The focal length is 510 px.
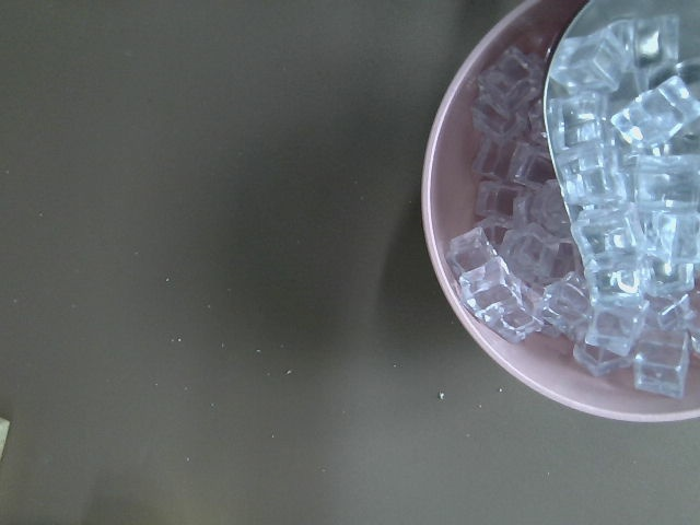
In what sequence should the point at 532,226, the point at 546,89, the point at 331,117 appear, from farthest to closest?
the point at 331,117 > the point at 532,226 > the point at 546,89

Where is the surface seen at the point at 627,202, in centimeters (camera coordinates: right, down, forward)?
(12.5, -2.6, 22.8)

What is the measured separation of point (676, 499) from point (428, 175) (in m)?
0.277

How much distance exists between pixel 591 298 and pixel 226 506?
26.0cm

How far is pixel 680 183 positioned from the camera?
217 millimetres

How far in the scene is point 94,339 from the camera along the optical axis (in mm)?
330

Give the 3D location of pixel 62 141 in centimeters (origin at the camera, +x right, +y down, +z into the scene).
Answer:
(-18.5, -7.7, 32.4)

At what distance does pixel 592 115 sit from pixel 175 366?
27.9 centimetres

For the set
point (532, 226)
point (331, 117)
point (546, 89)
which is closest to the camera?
point (546, 89)

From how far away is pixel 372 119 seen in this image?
1.043ft

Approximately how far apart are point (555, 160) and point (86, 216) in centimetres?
28.1

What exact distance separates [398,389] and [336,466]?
0.213ft

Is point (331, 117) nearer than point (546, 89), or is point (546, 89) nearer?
point (546, 89)

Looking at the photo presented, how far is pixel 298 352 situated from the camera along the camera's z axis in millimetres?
326

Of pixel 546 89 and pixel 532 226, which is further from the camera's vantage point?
pixel 532 226

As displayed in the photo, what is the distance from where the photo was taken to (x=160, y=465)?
0.332m

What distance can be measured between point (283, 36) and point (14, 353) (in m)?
0.270

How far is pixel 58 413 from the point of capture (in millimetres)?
333

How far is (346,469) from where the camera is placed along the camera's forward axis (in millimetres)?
328

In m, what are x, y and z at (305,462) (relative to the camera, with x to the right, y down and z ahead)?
(-0.030, 0.131, 0.329)

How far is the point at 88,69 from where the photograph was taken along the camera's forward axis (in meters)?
0.322

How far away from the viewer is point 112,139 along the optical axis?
0.323 m

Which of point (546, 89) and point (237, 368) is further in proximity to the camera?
point (237, 368)
